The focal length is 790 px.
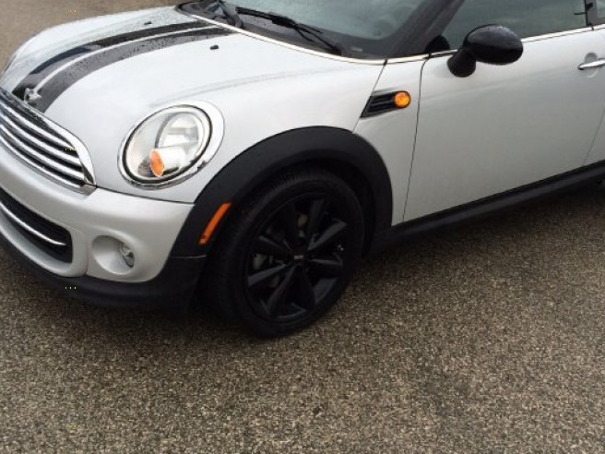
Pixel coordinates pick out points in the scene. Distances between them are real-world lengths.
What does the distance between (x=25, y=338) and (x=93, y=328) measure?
0.80 ft

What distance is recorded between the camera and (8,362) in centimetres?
289

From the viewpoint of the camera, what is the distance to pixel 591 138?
3859 millimetres

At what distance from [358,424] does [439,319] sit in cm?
77

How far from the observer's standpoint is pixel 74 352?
297cm

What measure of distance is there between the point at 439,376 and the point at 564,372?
1.62ft

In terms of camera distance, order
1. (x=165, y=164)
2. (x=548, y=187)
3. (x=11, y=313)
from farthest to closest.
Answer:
1. (x=548, y=187)
2. (x=11, y=313)
3. (x=165, y=164)

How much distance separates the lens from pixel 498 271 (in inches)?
145

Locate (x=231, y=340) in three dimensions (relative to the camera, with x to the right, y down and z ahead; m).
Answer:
(-0.27, 0.44, 3.09)

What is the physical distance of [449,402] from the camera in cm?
279

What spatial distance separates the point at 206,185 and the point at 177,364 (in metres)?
0.70

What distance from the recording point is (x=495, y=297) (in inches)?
137

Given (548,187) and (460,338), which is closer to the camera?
(460,338)

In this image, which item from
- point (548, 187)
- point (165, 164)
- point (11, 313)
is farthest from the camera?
point (548, 187)

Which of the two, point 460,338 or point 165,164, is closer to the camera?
point 165,164

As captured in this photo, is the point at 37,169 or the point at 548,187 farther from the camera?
the point at 548,187

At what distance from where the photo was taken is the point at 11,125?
307cm

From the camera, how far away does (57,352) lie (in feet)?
9.70

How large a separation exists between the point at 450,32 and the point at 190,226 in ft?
4.58

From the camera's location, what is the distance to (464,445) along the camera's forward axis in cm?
259

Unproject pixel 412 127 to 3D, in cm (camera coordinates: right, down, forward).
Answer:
(44, -39, 309)

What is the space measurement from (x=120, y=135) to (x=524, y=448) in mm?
1707

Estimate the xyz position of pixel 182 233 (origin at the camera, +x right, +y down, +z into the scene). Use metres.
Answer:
(-0.40, 0.02, 2.66)
